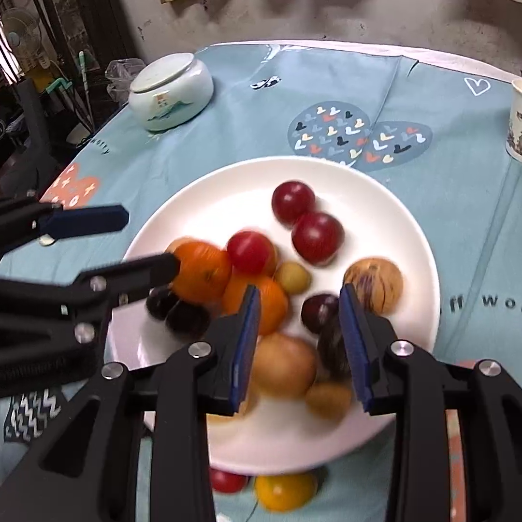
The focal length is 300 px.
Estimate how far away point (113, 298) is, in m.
0.095
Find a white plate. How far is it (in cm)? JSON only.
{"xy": [279, 438], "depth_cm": 15.1}
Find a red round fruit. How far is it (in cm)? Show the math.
Location: (293, 197)
Edge pixels: (274, 214), (309, 187)
Apparent size = sqrt((309 - 274)^2 + (214 - 187)^2) = 44 px
Actual size: about 3.5 cm
Depth = focal length * actual size / apparent size = 300 * 3.5 / 44 = 23.9 cm
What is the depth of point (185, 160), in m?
0.341
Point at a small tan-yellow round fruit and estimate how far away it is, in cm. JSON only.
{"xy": [293, 276], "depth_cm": 20.5}
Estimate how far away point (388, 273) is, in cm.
18.0
